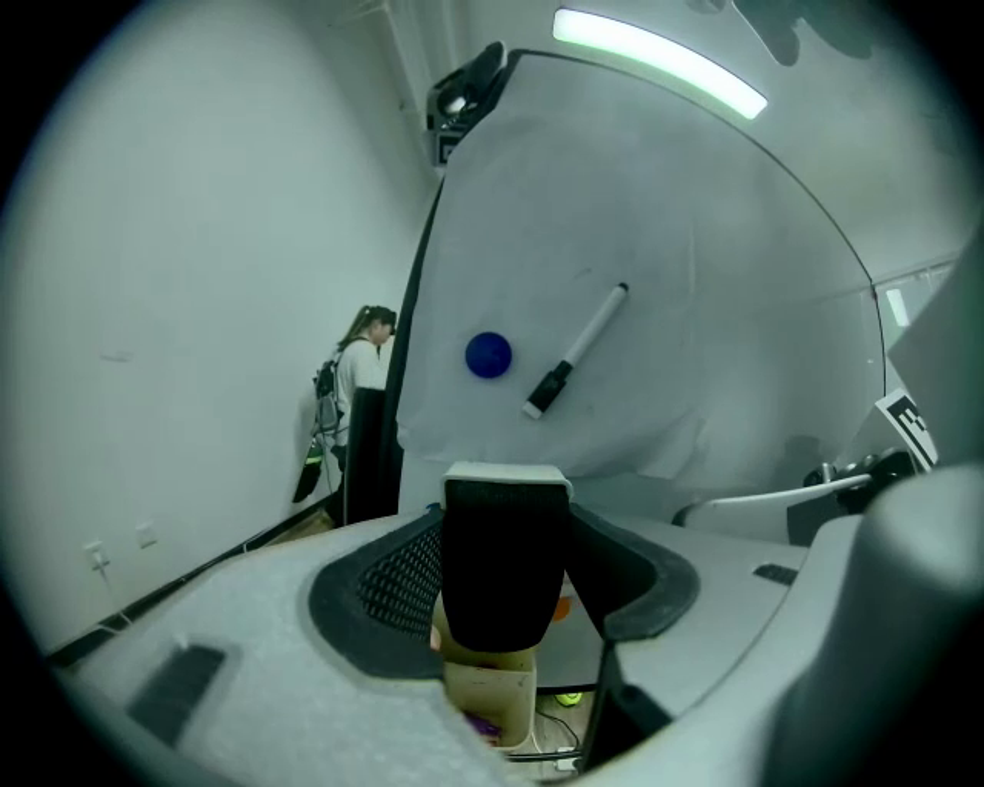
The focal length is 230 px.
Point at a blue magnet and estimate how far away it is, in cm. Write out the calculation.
Position in the image: (489, 355)
Edge pixels: (465, 355), (511, 355)
Size in the image = 511 - 465 = 46 px
True size ≈ 2.9 cm
Depth = focal length · true size / size in the image = 230 · 2.9 / 46 = 14.5 cm
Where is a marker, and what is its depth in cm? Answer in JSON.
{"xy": [578, 349], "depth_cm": 14.4}
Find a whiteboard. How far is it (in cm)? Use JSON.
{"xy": [660, 260], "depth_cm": 14.4}
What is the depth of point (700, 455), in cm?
14.9
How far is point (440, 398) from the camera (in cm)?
14.7
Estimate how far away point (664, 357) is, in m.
0.146
